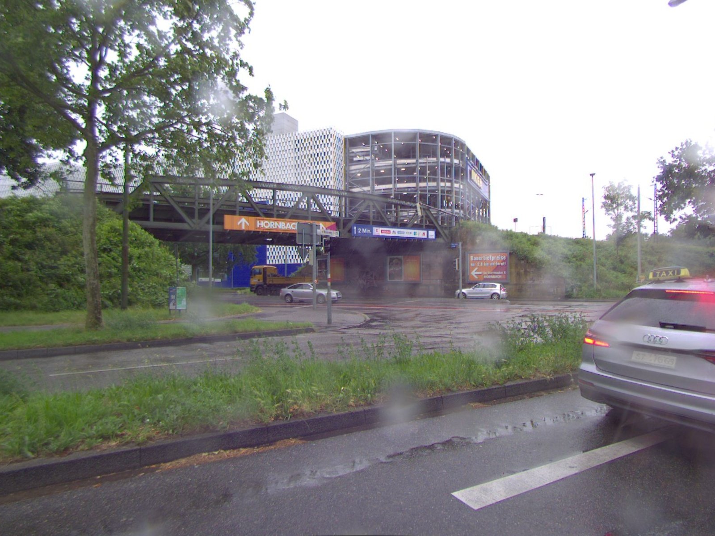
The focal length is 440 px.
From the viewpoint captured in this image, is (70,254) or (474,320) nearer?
(474,320)

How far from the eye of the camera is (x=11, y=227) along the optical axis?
23197mm

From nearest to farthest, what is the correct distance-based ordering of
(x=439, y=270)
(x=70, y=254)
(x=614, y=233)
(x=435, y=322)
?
(x=435, y=322) < (x=70, y=254) < (x=439, y=270) < (x=614, y=233)

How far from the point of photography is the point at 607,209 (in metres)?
48.0

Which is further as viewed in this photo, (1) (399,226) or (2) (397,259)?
(2) (397,259)

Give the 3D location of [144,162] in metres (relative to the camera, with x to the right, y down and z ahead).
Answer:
(-6.65, -3.17, 13.89)

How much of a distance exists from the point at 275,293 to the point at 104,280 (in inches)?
515

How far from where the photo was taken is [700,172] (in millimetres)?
53911

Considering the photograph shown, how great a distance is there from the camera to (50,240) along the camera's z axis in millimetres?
23169

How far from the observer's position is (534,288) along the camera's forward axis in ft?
127

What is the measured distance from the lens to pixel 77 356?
10.2 m

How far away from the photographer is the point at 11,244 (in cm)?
2260

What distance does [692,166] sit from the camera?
56454mm

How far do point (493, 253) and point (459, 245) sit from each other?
344cm

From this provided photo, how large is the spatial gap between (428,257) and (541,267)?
1035 centimetres

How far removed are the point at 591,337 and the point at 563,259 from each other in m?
39.8

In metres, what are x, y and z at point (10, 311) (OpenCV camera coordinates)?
(-14.27, 1.71, 18.35)

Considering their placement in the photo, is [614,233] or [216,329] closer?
[216,329]

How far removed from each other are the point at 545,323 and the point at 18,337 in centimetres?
1149

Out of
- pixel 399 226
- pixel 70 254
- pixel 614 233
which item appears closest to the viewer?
pixel 70 254

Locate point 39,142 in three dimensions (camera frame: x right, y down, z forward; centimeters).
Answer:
(-1111, -422, 1560)

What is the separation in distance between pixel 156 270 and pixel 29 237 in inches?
248

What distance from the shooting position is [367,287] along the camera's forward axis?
4565 cm
